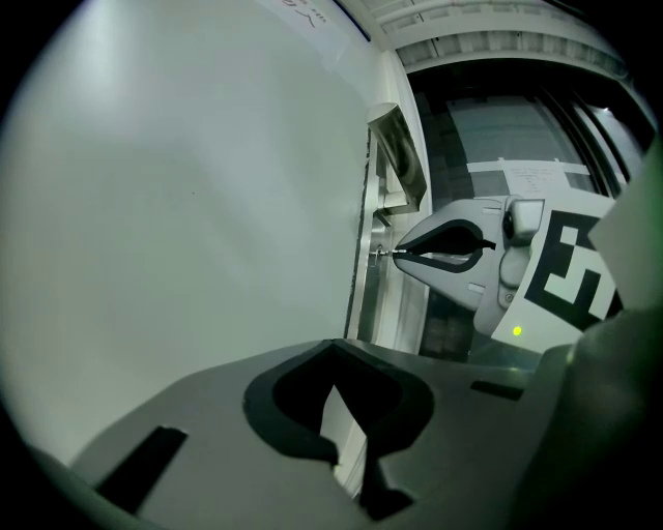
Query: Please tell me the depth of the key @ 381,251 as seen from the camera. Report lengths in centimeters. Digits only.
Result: 19.4
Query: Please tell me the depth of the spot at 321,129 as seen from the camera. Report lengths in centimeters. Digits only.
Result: 12.2
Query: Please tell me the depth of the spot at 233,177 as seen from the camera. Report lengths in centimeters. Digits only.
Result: 7.2
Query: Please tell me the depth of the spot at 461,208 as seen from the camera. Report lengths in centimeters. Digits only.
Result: 11.7
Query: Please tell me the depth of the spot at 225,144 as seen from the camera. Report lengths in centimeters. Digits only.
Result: 6.5
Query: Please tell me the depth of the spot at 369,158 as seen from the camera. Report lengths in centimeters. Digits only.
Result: 18.7
